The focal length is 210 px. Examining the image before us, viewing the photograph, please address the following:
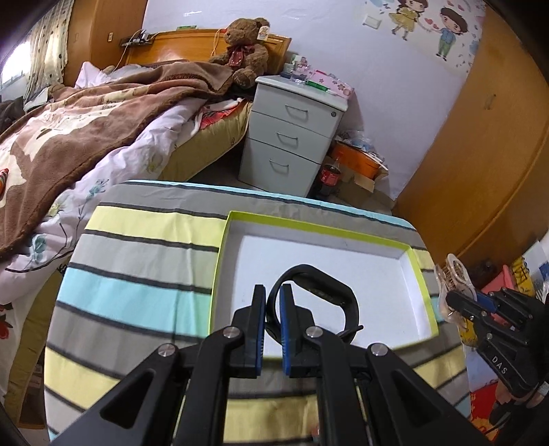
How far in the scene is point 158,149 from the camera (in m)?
0.454

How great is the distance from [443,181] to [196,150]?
1.126 m

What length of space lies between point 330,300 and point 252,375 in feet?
0.305

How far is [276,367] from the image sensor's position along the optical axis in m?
0.169

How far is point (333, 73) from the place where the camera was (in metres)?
0.943

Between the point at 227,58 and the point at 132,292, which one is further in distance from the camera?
the point at 227,58

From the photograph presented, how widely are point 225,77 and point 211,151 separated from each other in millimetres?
432

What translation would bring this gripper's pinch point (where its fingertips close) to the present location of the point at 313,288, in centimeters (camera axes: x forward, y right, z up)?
(0.7, 2.8, 0.0)

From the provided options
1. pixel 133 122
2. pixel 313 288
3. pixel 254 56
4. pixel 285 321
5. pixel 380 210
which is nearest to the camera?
pixel 285 321

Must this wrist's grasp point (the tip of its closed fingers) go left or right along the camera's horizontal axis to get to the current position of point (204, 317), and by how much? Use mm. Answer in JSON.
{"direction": "left", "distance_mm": 64}

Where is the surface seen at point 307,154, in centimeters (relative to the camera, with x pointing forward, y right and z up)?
(91.1, 16.7, 37.6)

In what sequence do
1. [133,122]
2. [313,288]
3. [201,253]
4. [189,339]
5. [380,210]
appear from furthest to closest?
[380,210] > [133,122] > [201,253] > [189,339] > [313,288]

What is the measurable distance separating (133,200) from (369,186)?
44.91 inches

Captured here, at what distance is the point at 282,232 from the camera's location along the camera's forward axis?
259mm

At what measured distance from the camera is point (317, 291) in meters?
0.138

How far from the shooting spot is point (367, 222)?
0.344 metres

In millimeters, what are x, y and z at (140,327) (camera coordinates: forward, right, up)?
(157, -123, -86)

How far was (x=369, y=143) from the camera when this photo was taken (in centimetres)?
106.9

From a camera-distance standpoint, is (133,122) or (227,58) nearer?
(133,122)

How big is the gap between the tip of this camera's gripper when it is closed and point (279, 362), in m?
0.094

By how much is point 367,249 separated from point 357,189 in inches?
38.54

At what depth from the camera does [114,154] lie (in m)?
0.371

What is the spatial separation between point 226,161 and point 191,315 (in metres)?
1.138

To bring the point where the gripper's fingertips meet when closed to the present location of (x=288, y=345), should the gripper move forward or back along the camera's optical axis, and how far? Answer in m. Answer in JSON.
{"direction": "back", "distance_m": 0.062}

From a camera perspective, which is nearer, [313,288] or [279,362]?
[313,288]

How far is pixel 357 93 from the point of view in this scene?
977 millimetres

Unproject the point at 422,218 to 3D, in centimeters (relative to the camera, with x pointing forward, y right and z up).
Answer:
(89.7, 79.0, 9.3)
